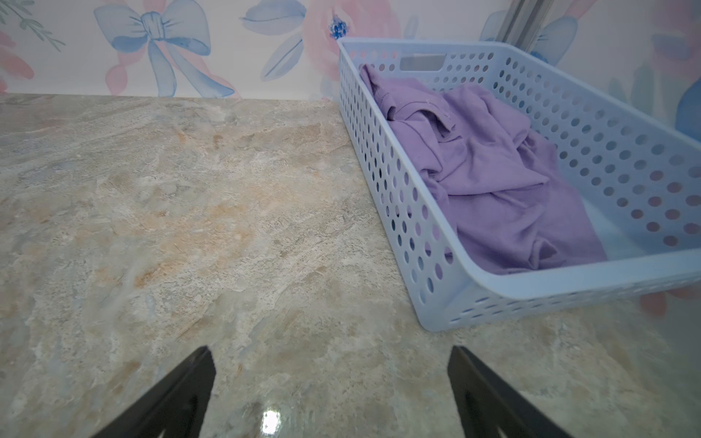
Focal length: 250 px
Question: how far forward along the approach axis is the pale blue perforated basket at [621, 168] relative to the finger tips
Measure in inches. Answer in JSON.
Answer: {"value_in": 6.7}

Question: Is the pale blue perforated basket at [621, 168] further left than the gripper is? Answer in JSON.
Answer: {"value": false}

